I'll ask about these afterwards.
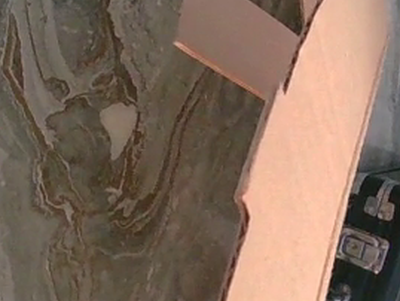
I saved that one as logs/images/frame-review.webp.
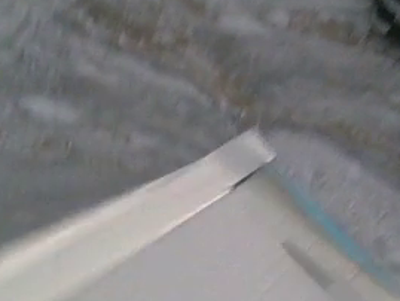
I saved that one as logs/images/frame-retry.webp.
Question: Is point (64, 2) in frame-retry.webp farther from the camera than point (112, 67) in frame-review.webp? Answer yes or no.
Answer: yes

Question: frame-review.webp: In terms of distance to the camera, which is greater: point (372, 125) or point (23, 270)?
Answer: point (372, 125)

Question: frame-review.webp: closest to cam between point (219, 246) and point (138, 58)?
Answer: point (138, 58)

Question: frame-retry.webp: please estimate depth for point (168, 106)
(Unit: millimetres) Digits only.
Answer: 389

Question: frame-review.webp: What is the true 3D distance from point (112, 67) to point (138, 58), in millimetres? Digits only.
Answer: 14

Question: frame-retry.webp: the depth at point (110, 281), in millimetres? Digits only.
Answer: 321

